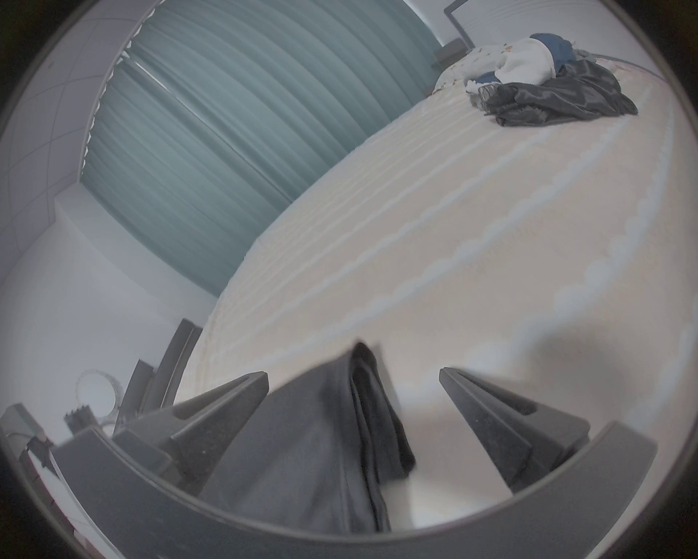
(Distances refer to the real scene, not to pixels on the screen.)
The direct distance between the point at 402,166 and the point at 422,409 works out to 0.368 meters.
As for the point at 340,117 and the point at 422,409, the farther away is the point at 340,117.
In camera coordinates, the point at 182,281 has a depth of 1.788 meters.
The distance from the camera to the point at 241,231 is 1.580 meters.
